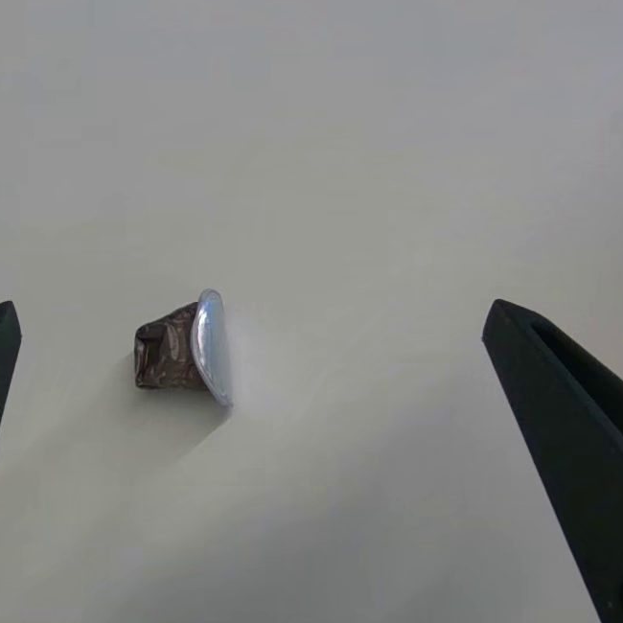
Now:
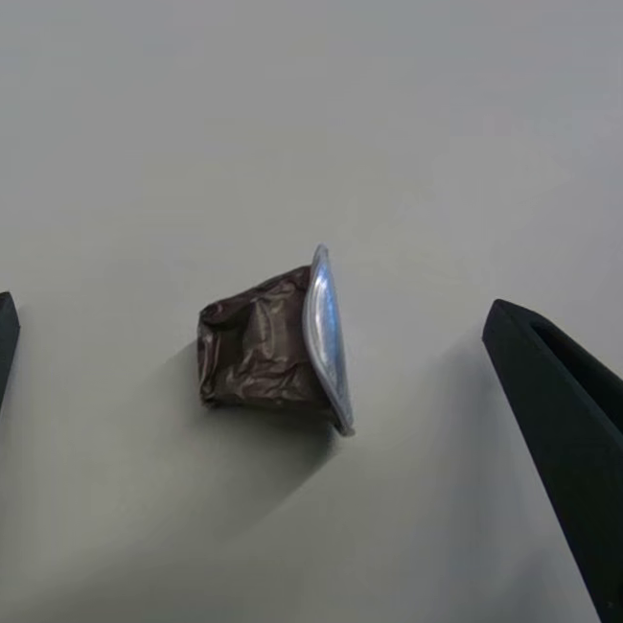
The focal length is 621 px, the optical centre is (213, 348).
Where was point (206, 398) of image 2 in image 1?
[140, 385]
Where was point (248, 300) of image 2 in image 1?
[163, 323]
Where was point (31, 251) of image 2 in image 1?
[33, 295]
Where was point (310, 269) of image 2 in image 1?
[197, 304]
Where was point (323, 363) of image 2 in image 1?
[202, 364]
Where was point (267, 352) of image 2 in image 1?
[174, 356]
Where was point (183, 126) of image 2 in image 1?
[132, 204]
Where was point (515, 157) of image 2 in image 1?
[363, 212]
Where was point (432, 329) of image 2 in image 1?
[296, 335]
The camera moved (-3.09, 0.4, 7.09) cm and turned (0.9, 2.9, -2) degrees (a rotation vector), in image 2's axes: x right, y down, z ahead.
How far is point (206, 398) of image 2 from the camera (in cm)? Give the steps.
In image 1: (140, 385)
Lens distortion: small
Corrected for the turn = (140, 385) rotated by (-0.9, -2.9, 2) degrees = (106, 392)
Parallax in x = 106 - 206 = -100 px
Pixels from centre = 106 - 213 = -107 px
Depth = (focal length * move right - pixels from centre * move ahead) / parallax = (621 * (-3.09) - (-107) * 7.09) / (-100) = (-1918.89 - (-758.63)) / (-100) = -1160.26 / (-100) = 11.6 cm
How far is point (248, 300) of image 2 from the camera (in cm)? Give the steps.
In image 1: (163, 323)
Lens distortion: small
Corrected for the turn = (163, 323) rotated by (-0.9, -2.9, 2) degrees = (132, 330)
Parallax in x = 132 - 248 = -116 px
Pixels from centre = 132 - 213 = -81 px
Depth = (focal length * move right - pixels from centre * move ahead) / parallax = (621 * (-3.09) - (-81) * 7.09) / (-116) = (-1918.89 - (-574.29)) / (-116) = -1344.6 / (-116) = 11.6 cm
